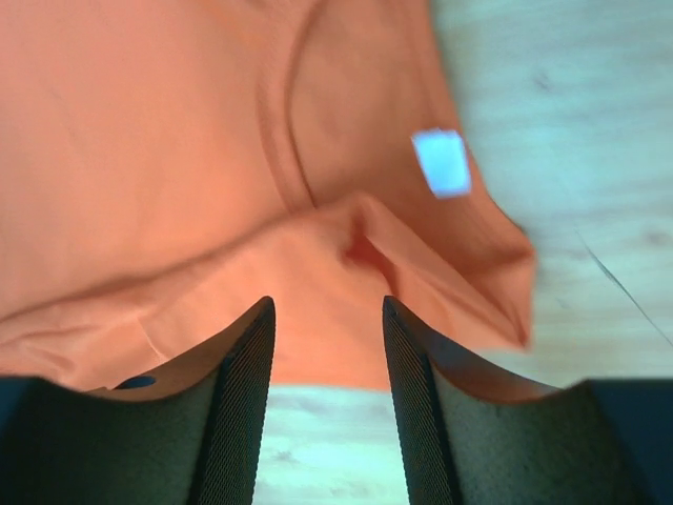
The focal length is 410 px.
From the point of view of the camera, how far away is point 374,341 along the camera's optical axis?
0.772ft

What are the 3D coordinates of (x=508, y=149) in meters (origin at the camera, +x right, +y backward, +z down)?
(0.073, -0.168, -0.042)

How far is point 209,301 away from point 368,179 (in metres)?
0.134

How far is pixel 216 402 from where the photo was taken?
7.6cm

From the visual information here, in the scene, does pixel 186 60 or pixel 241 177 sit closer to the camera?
pixel 186 60

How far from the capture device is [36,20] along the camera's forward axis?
0.195 meters

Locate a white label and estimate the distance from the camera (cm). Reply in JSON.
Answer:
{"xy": [440, 163], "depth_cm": 17.7}

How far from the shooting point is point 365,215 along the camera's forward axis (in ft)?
0.632

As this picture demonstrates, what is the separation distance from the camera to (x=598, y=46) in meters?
0.143

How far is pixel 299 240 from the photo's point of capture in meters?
0.217

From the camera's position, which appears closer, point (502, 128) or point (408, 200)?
point (502, 128)

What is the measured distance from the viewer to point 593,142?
15.9 cm

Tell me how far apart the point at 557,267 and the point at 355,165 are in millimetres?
105

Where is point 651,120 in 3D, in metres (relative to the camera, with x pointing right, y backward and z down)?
(0.119, -0.150, -0.049)

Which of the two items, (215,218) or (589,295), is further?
(215,218)

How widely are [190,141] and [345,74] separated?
8.7 cm

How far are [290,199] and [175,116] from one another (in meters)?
0.070

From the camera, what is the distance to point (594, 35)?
0.142 m
